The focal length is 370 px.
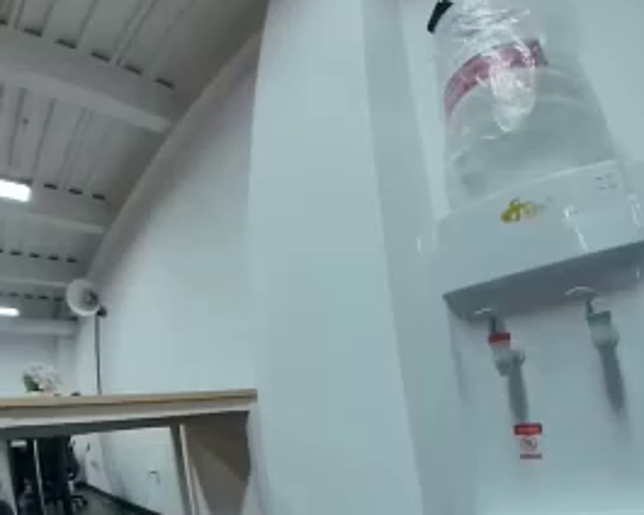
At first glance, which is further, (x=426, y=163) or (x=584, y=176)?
(x=426, y=163)

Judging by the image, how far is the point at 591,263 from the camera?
1.011 feet

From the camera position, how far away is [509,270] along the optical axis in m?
0.366

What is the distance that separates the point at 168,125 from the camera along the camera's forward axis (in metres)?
3.140

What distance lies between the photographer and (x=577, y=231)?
32.1 centimetres

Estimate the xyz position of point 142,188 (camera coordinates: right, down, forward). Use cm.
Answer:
(-161.4, -65.1, 347.3)

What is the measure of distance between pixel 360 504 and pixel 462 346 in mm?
491

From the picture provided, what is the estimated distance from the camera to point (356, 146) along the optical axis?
3.072 ft

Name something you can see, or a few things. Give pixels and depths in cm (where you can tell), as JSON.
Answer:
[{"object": "dispenser", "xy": [562, 368], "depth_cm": 32.0}, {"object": "desk", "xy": [108, 419]}]

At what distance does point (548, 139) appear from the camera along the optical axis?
436mm

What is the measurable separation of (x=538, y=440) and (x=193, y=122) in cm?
300.0

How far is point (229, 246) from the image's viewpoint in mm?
1841

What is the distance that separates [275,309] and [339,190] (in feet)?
1.147

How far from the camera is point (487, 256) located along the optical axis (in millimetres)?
392

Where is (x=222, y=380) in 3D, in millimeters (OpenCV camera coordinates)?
(-465, 522, 1640)

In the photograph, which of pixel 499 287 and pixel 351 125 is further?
pixel 351 125

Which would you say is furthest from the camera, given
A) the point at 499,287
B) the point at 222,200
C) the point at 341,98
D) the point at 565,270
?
the point at 222,200

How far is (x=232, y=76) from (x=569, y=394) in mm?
2716
